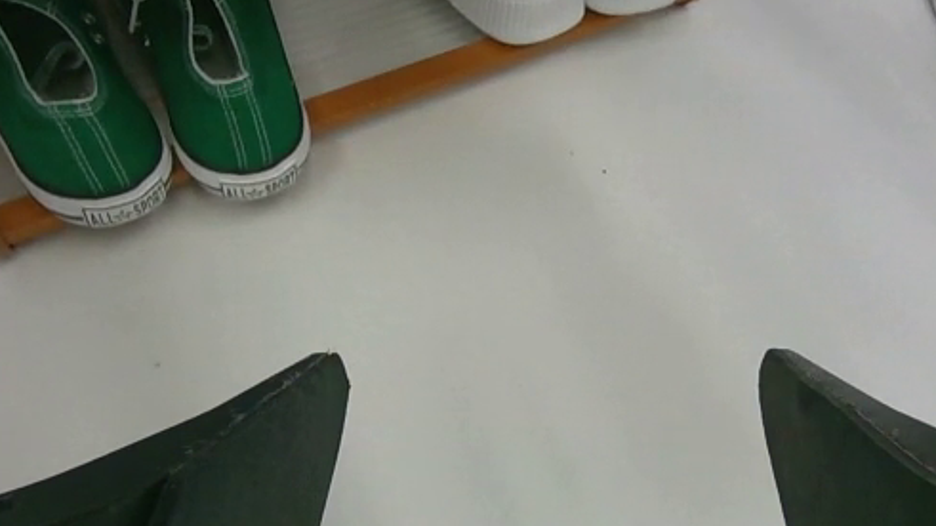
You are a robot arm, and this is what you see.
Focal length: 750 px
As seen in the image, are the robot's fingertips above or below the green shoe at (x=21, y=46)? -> Below.
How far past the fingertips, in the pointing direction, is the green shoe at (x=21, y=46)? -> 8.7 inches.
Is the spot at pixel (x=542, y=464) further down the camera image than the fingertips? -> Yes.
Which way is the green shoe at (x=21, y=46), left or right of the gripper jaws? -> Left.
